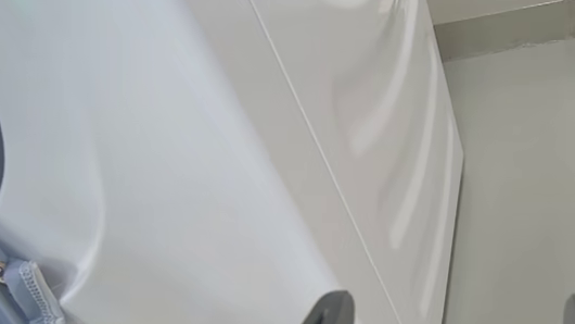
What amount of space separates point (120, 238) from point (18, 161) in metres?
0.071

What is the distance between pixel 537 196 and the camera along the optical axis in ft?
1.998

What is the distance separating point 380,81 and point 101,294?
24.7cm

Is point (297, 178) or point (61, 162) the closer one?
point (297, 178)

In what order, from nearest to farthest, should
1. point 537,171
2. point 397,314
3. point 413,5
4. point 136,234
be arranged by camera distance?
point 136,234, point 397,314, point 413,5, point 537,171

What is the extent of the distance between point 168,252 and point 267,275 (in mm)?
58

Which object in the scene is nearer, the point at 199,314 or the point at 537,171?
the point at 199,314

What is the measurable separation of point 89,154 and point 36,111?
0.122ft

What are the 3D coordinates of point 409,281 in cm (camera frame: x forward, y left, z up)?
(43.5, -9.8, -9.8)

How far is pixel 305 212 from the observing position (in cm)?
29.7

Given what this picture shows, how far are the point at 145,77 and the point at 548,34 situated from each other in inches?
31.58

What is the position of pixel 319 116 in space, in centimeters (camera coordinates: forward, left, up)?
(32.4, -1.9, 2.6)

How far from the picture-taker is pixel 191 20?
241 millimetres

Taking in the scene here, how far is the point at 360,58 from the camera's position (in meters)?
0.396

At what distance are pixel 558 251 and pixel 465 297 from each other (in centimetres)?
11.4

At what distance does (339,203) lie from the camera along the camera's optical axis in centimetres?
33.3

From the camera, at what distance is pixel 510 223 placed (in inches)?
23.33

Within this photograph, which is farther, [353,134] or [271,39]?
[353,134]

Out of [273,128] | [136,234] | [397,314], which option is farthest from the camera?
[397,314]

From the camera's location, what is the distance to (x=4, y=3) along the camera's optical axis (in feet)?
0.911

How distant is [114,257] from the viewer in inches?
14.00

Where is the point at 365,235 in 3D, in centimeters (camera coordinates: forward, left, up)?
(36.0, -5.0, -4.9)

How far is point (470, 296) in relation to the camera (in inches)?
21.11
